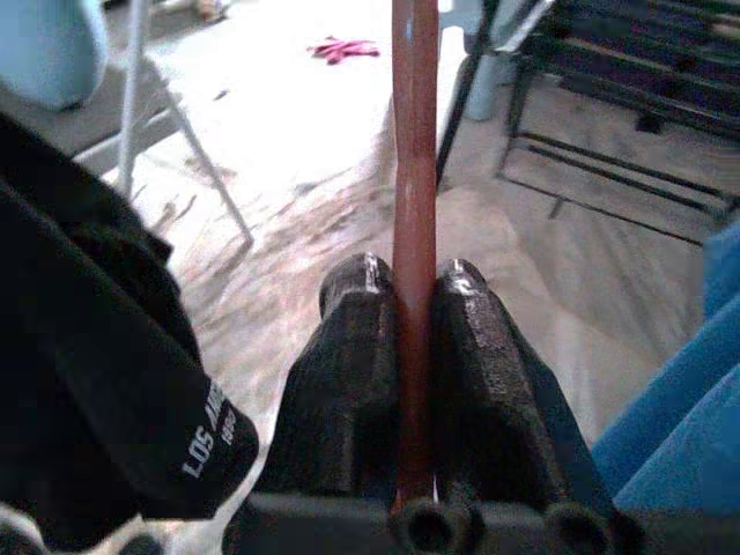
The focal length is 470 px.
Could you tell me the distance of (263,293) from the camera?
973 mm

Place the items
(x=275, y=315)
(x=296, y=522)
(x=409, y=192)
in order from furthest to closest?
1. (x=275, y=315)
2. (x=409, y=192)
3. (x=296, y=522)

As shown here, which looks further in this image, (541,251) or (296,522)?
(541,251)

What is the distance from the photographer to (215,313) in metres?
0.938

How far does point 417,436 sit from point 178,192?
1191mm

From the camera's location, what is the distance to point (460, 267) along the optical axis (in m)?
0.087

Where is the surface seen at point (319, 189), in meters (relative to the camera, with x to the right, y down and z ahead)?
(-0.127, -0.207, 1.173)

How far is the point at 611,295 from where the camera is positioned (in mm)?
988

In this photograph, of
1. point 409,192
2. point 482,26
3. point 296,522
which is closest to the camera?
point 296,522

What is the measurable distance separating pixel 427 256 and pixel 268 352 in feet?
2.784

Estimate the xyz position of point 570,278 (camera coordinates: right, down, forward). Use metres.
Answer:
(0.435, 0.014, 1.012)

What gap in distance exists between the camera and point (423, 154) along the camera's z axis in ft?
0.281

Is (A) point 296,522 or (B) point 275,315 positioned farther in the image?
(B) point 275,315

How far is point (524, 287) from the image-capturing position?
0.995 metres

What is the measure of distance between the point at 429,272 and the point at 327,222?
1031 mm

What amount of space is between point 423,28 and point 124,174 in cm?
70.2

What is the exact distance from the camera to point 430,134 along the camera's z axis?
0.086 metres

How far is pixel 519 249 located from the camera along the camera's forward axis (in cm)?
105.9

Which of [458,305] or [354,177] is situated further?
[354,177]

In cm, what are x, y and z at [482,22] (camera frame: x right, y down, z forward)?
(14.0, -31.2, 58.2)

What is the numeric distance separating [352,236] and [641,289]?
0.642 metres

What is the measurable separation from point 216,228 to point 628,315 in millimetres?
914

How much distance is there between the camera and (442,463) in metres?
0.069
